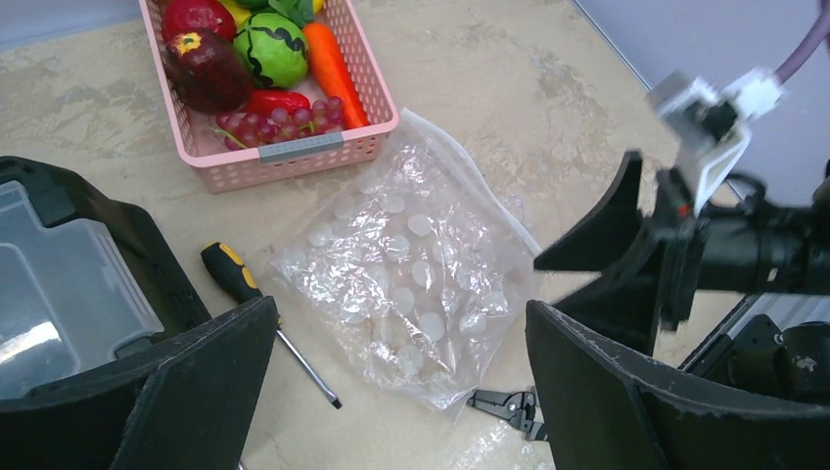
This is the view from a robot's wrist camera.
Q1. how far is the green round fruit away from the gripper tips
(Unit: metres) Round it.
A1. 0.40

Q2. How far across, left or right, is the pink basket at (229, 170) from the jaws? (Unit: metres) Round it.
A2. left: 0.18

Q3. How far does the TCP still need to travel forward to reach the level of the pink basket? (Unit: metres) Round it.
A3. 0.24

